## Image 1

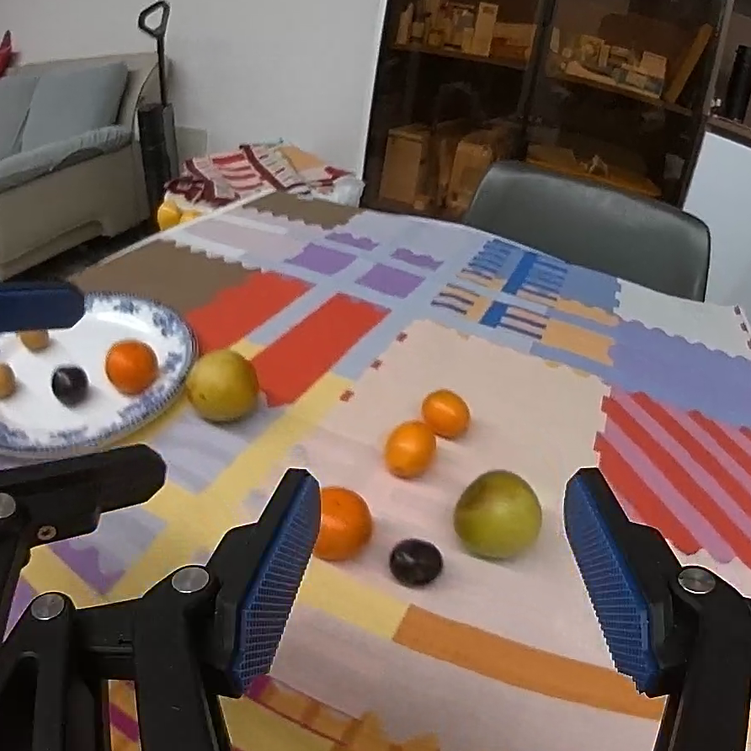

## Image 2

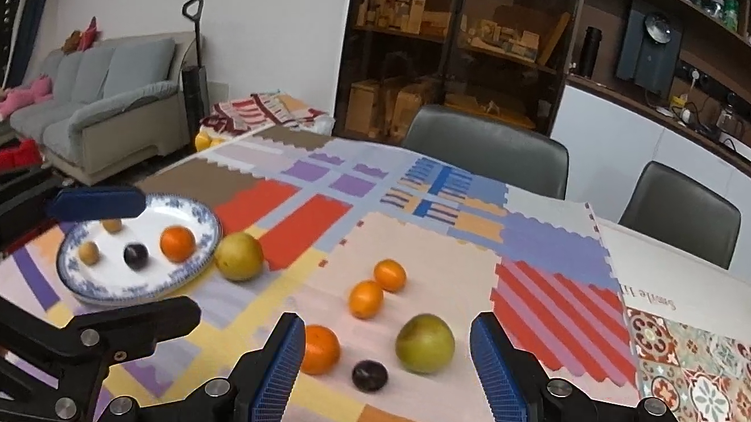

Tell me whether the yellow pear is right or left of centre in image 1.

left

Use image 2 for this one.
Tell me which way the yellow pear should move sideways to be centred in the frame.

right

